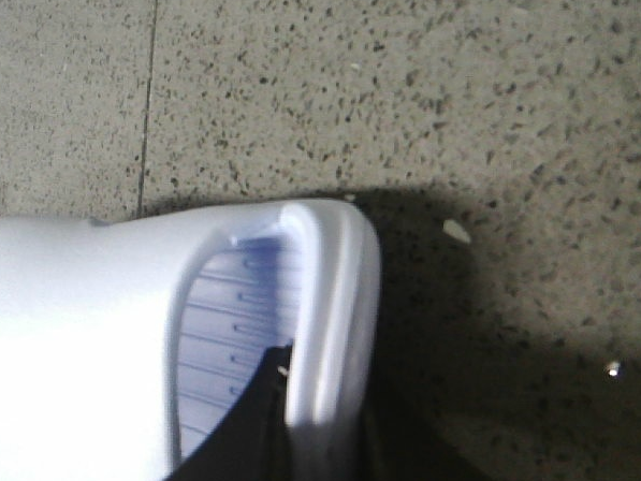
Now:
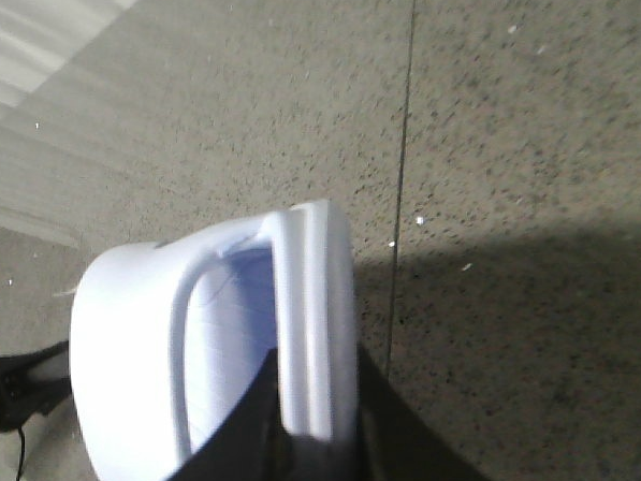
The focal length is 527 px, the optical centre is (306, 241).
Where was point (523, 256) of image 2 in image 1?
hidden
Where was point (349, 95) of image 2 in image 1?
[78, 116]
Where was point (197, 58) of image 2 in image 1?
out of view
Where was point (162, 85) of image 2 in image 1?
out of view
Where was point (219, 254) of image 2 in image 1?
moved
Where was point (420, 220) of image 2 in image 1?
hidden
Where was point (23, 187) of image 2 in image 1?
out of view
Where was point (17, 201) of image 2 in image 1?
out of view
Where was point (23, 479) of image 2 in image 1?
out of view
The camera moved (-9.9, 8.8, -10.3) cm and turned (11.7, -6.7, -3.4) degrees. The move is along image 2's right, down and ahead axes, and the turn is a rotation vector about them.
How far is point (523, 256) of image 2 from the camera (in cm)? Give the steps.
Same point in image 1: hidden, so can't triangulate
Depth by eye ≈ 23.8 cm
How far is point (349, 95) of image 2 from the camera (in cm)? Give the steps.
Same point in image 1: (78, 116)
Lens distortion: small
With the camera's turn undone = (78, 116) rotated by (-11.7, 6.7, 3.4) degrees = (157, 218)
Parallax in x = 157 − 349 = -192 px
Pixels from centre = 157 − 306 = -149 px
Depth = (focal length × move right − pixels from centre × move ahead) / parallax = (527 × (-9.9) − (-149) × (-10.3)) / (-192) = (-5217.3 − 1534.7) / (-192) = -6752 / (-192) = 35.2 cm
